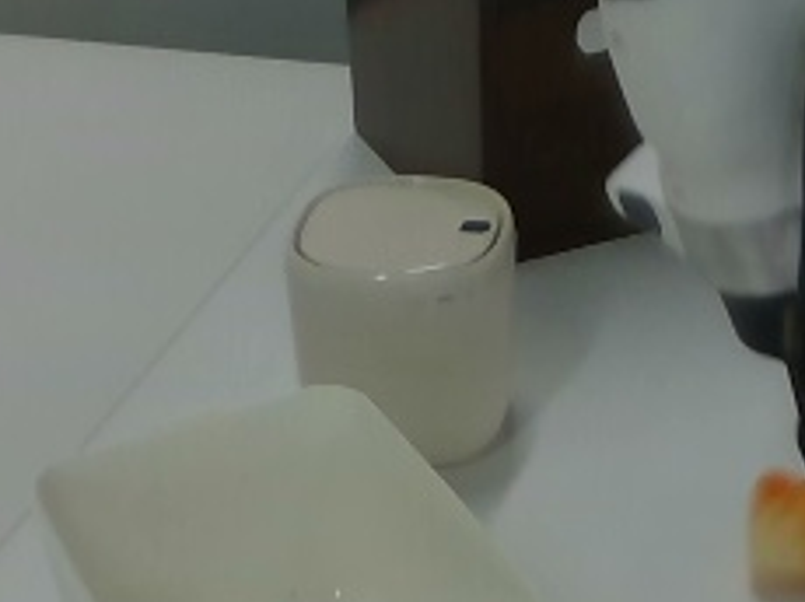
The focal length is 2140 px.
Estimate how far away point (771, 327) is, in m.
0.99
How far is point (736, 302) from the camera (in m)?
0.99
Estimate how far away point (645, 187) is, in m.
0.99
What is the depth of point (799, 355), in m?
1.00
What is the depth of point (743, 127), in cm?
88.9
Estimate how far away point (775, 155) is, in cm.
90.7
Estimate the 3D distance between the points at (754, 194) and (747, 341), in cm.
11.1
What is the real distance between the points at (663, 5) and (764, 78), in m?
0.06
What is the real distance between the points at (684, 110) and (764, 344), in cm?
15.7
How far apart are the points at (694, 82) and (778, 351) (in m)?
0.17
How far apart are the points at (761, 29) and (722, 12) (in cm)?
2.0
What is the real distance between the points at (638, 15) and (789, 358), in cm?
21.2
